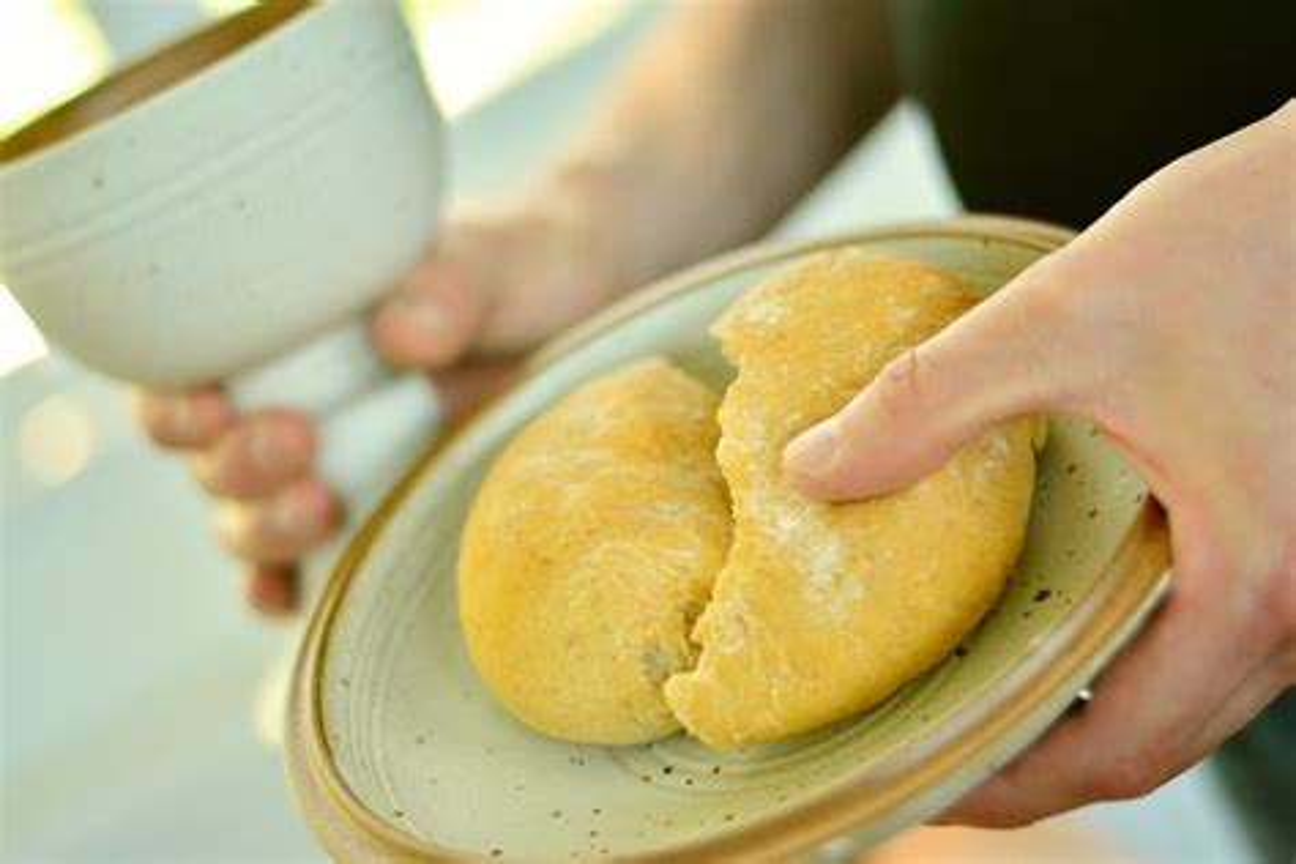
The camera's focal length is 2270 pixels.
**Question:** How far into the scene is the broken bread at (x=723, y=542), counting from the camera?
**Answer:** 49.9 centimetres

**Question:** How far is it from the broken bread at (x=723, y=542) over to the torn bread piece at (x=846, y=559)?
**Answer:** 4.2 centimetres

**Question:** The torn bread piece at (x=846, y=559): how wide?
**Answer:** 6.1 centimetres

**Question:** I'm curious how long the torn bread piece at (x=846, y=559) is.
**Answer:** 9.8 centimetres

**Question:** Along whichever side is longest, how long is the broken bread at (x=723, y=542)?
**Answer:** 13.3 centimetres

